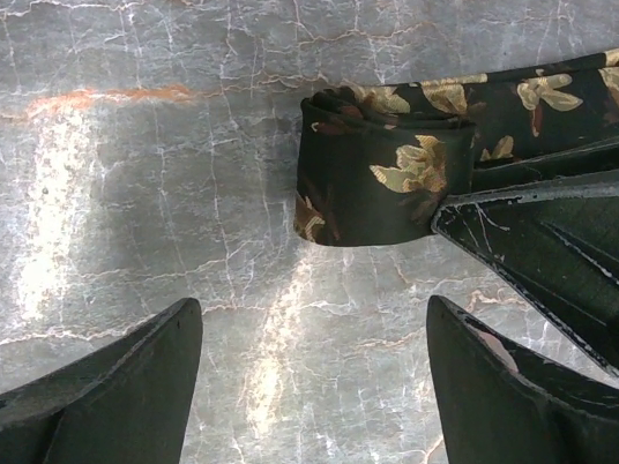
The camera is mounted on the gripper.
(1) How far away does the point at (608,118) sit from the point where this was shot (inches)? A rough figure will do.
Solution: Maybe 9 inches.
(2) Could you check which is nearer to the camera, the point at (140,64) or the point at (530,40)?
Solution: It looks like the point at (140,64) is nearer.
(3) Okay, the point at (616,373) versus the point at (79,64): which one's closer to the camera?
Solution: Closer: the point at (616,373)
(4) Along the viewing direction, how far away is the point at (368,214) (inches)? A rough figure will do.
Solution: Somewhere near 7 inches.
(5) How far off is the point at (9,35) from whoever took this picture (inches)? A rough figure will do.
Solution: Depth: 6 inches.
